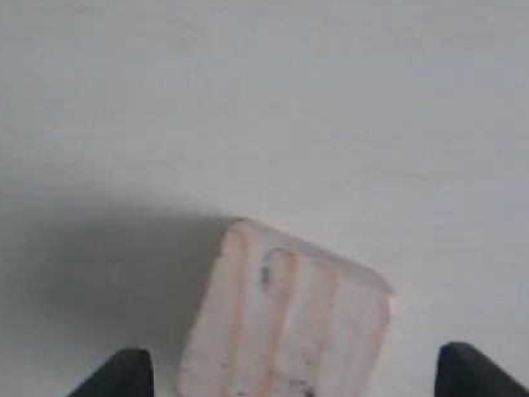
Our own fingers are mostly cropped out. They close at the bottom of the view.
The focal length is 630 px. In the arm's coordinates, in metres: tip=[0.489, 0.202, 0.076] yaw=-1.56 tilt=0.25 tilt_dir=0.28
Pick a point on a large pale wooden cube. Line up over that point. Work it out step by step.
Large pale wooden cube: pixel (284, 341)
Going straight down, the gripper lands at: (302, 323)
Error right in the picture ≈ -0.004 m
Error up in the picture ≈ -0.005 m
Picture right, in the arm's axes = (cos(yaw), sin(yaw)) = (cos(-1.56), sin(-1.56)) = (0.011, -1.000)
Picture up, in the arm's axes = (-sin(yaw), cos(yaw)) = (1.000, 0.011)
Move = error right · picture right + error up · picture up = -0.004 · (0.011, -1.000) + (-0.005) · (1.000, 0.011) = (-0.005, 0.004) m
Goal = tip + move = (0.489, 0.202) + (-0.005, 0.004) = (0.484, 0.206) m
Length of the move = √((-0.005)² + 0.004²) = 0.006 m
Already lined up (within 0.02 m)? 0.006 < 0.02, so yes
